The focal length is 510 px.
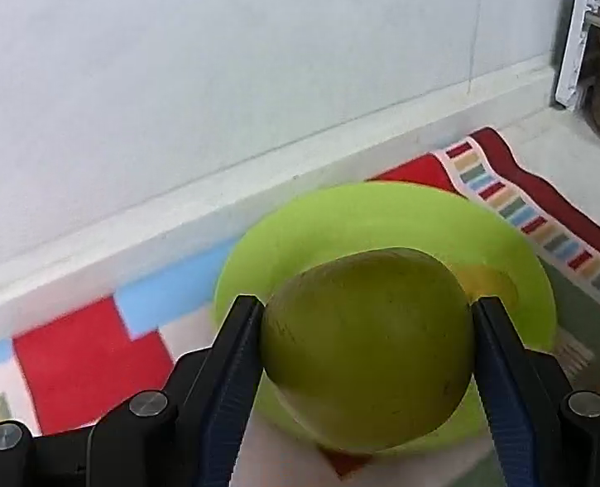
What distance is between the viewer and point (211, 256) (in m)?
0.37

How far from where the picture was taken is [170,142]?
32.6 cm

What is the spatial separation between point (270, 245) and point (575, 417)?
300 mm

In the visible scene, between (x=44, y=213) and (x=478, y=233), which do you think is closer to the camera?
(x=44, y=213)

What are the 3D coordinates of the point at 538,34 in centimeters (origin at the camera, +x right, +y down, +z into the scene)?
(24.5, -21.4, 45.2)

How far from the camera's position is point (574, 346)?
0.29 metres

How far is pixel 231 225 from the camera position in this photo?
37.3 cm

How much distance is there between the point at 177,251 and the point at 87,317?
0.269ft

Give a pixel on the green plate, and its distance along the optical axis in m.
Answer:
(421, 216), 0.377 m

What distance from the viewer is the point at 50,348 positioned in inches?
12.59

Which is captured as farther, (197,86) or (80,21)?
(197,86)

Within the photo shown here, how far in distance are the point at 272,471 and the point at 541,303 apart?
0.645 feet

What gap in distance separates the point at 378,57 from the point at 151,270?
9.22 inches

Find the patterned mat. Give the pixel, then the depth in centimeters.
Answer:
(74, 360), 31.5 centimeters

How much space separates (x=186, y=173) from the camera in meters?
0.35

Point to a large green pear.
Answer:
(369, 347)

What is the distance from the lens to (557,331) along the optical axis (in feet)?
1.01

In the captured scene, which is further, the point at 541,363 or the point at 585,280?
the point at 585,280

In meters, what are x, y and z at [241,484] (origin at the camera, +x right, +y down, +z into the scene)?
(-0.036, 0.135, 0.260)

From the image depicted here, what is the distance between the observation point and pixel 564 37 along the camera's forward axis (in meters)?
0.48
